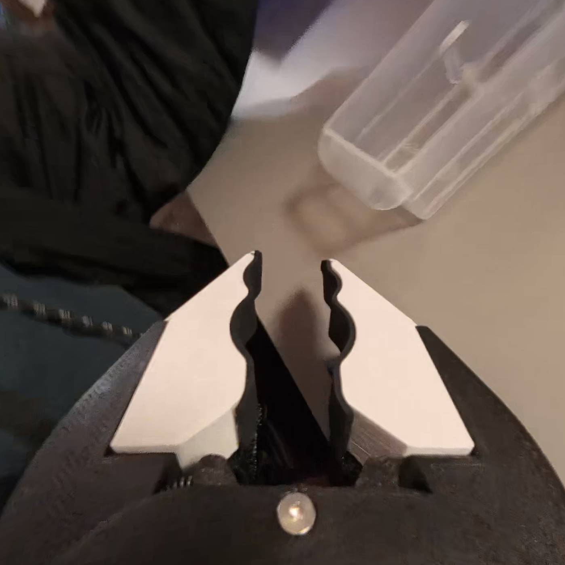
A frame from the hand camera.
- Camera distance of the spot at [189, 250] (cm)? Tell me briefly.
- The depth at the spot at [189, 250] is 31.0 cm.
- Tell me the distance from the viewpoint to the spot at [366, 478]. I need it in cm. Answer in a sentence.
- The camera sees the spot at [366, 478] at a depth of 5.7 cm.
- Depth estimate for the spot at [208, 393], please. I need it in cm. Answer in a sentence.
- The range from the camera to the spot at [208, 393] is 7.4 cm.
